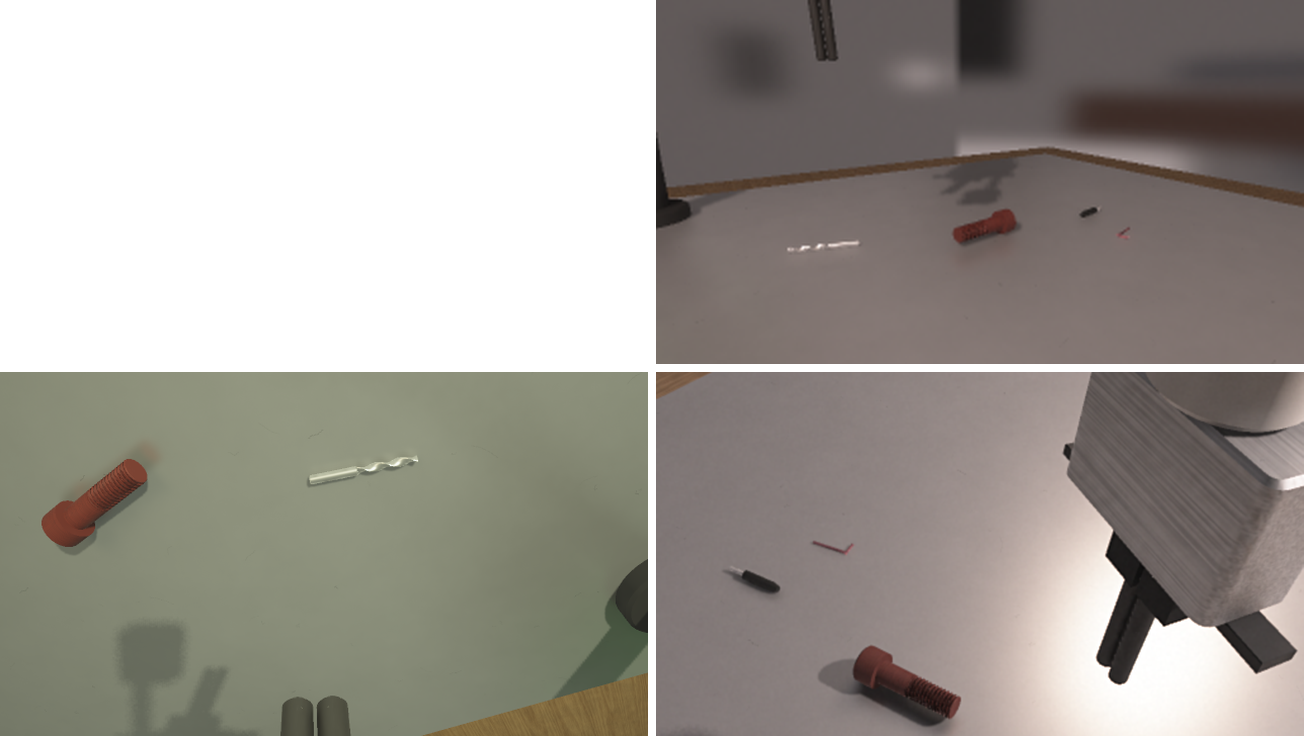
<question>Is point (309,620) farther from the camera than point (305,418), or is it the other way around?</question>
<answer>point (309,620)</answer>
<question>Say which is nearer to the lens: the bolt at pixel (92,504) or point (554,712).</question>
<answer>the bolt at pixel (92,504)</answer>
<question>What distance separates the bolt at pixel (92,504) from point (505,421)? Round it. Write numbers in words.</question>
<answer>thirty centimetres</answer>
